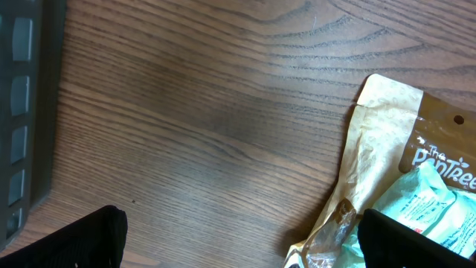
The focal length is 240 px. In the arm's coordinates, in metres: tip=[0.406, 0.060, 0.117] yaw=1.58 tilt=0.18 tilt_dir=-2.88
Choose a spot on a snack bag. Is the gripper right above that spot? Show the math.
Snack bag: at (409, 129)
Where the gripper would land: (244, 134)
Error right in the image ≈ 0.130 m
Error up in the image ≈ 0.011 m
Image right, in the arm's axes = (cos(yaw), sin(yaw)) = (cos(1.58), sin(1.58)) = (-0.009, 1.000)
Image up, in the arm's axes = (-sin(yaw), cos(yaw)) = (-1.000, -0.009)
Move = error right × image right + error up × image up = 0.130 × (-0.009, 1.000) + 0.011 × (-1.000, -0.009) = (-0.012, 0.130) m
Goal = tip + move = (0.406, 0.060) + (-0.012, 0.130) = (0.394, 0.190) m
Distance to move = √((-0.012)² + 0.130²) = 0.131 m
Lined up (within 0.02 m)? 0.131 ≥ 0.02, so no
